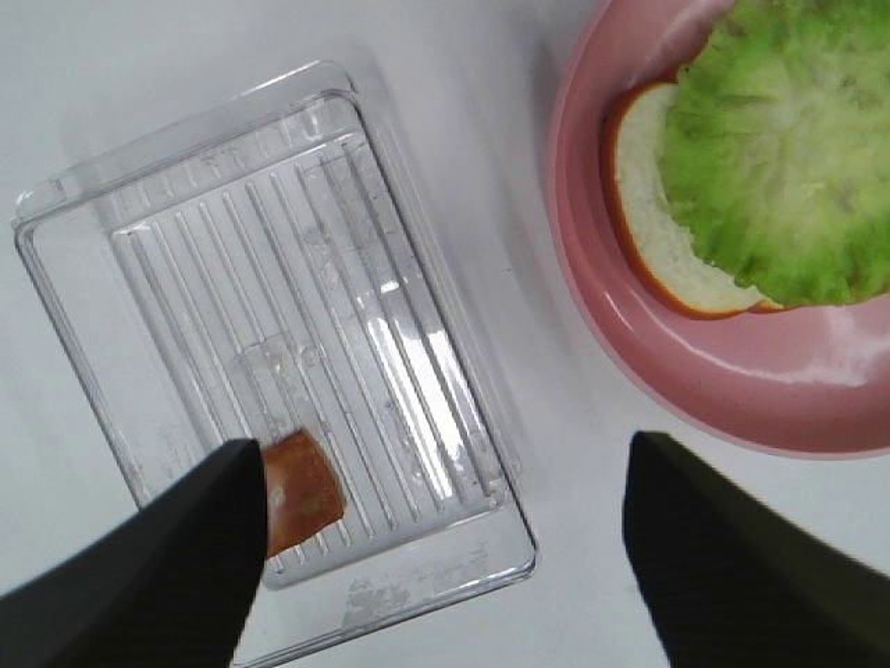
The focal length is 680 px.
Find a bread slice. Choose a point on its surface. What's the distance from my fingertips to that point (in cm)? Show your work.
Where the fingertips would meet: pixel (441, 484), depth ≈ 12.1 cm
Bread slice: pixel (657, 244), depth ≈ 26.0 cm
Ahead = object depth - fingertip depth = 26.0 - 12.1 = 13.9 cm
Right of the fingertips ≈ 8.1 cm
Down from the fingertips ≈ -5.4 cm
Total distance = √(ahead² + right² + down²) = √(13.9² + 8.1² + (-5.4)²) = 17.0 cm
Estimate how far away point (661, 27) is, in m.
0.27
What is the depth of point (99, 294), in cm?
29.7
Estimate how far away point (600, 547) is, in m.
0.30
